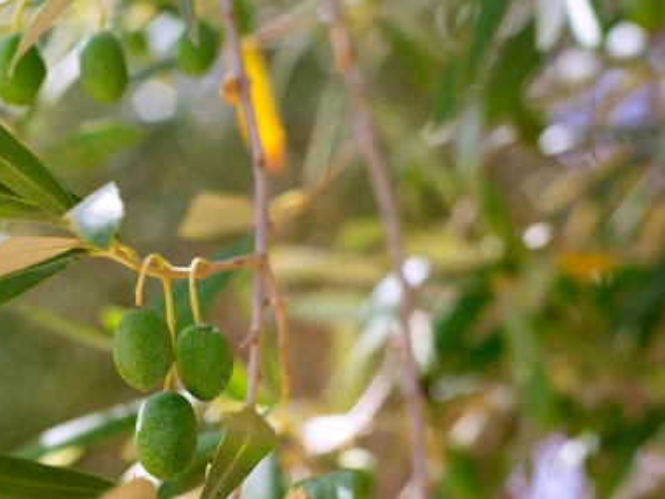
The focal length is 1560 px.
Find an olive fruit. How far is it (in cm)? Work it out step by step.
Location: (166, 435)
Endpoints: (164, 479), (167, 392)
Span in pixels = sqrt((167 - 164)^2 + (479 - 392)^2) = 87 px
Physical span: about 1.8 cm
Distance = focal length * physical span / span in pixels = 1560 * 1.8 / 87 = 32.3 cm
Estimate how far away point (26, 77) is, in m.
0.419
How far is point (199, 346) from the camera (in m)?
0.341
